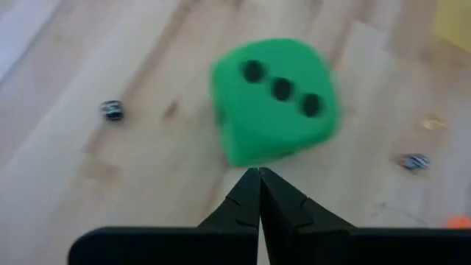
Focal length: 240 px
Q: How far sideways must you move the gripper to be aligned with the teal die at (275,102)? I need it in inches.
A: Right: 0.5 inches.
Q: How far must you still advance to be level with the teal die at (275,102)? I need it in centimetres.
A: 5.0 centimetres.
